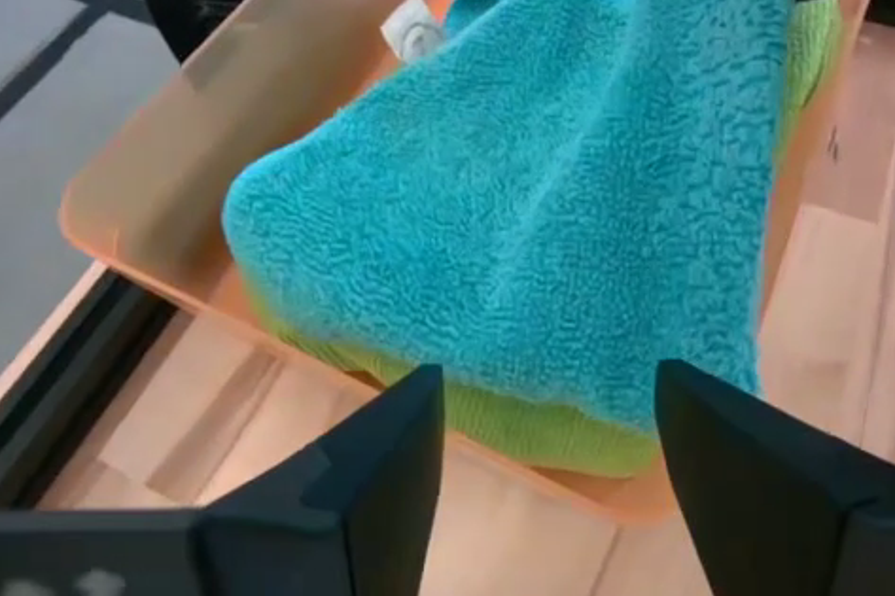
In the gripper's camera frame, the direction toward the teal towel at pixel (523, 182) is up.
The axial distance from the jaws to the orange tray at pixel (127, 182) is 8.0 cm.
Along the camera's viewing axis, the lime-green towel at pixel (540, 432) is 14.9 cm out.
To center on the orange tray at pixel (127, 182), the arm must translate left.
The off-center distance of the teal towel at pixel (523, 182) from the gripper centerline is 0.2 cm left.
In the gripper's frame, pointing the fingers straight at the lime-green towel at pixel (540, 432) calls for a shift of 0.2 cm right and 2.9 cm down.
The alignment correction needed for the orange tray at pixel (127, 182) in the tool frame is 11.6 cm left and 2.2 cm up.
